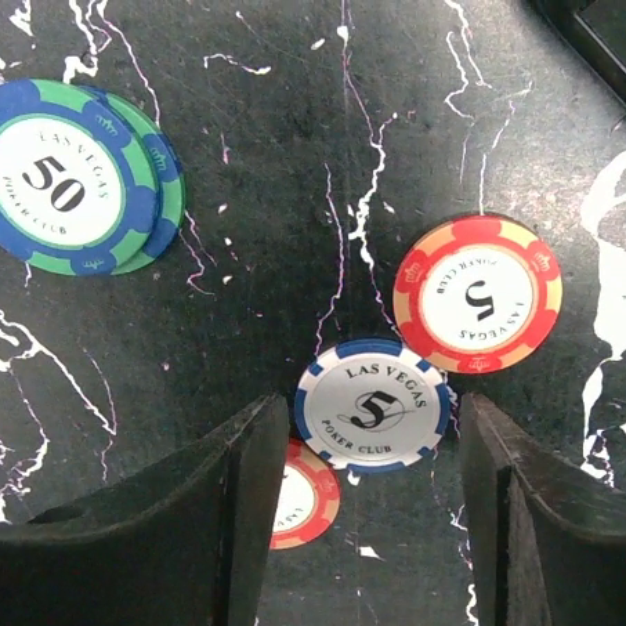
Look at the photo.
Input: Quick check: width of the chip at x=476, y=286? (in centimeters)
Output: I'd estimate 4.0 cm.
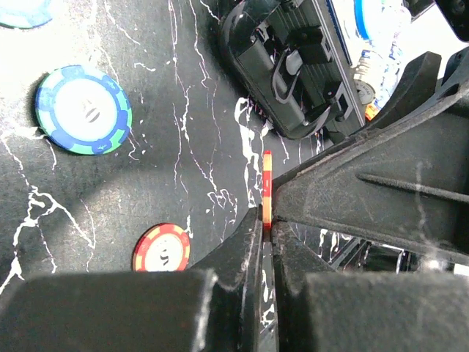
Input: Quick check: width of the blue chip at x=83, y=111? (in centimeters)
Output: I'd estimate 4.1 cm.
